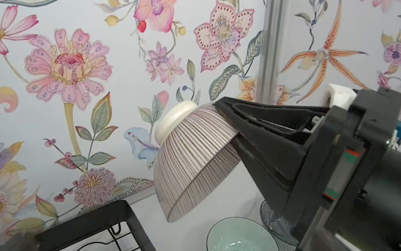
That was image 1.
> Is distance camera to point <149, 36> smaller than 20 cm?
no
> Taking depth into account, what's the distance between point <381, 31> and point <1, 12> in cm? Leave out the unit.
65.3
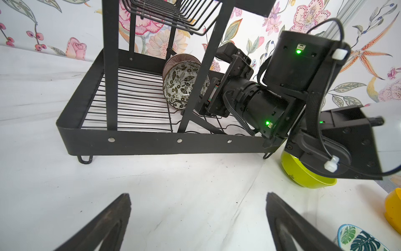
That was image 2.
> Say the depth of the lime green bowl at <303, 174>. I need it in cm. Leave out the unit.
28.6
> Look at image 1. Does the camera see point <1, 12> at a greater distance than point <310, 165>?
yes
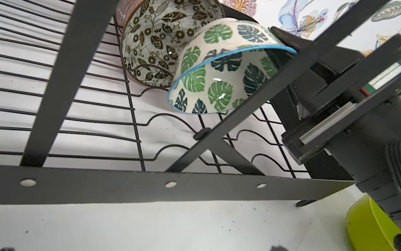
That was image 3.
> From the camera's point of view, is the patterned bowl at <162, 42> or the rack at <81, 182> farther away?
patterned bowl
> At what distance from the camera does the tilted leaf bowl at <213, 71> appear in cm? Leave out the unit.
29.3
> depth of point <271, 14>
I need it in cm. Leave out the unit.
62.7
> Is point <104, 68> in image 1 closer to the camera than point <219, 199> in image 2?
no
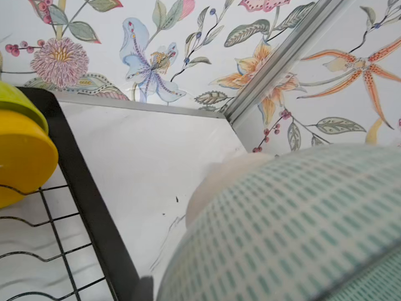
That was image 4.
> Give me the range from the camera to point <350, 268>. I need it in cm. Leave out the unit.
5.0
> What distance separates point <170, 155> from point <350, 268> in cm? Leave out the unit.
46.0
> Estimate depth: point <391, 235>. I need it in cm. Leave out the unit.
5.2
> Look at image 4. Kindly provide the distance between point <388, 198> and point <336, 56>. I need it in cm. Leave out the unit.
65.0
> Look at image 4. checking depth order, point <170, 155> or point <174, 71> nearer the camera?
point <170, 155>
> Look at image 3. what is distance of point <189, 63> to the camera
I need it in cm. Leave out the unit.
22.9
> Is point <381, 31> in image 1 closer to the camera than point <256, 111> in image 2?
no
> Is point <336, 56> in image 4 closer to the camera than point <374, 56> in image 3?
no
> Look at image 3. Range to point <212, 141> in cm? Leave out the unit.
17.0
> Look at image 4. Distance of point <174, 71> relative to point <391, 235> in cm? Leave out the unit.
56.5
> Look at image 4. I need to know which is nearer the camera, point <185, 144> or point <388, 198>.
point <388, 198>
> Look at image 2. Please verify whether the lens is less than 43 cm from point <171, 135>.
yes
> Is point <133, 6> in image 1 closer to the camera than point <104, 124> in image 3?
no
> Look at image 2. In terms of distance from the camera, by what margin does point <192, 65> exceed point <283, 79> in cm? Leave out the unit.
15.7
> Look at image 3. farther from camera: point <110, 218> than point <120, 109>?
no
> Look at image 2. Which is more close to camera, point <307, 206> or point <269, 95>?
point <269, 95>
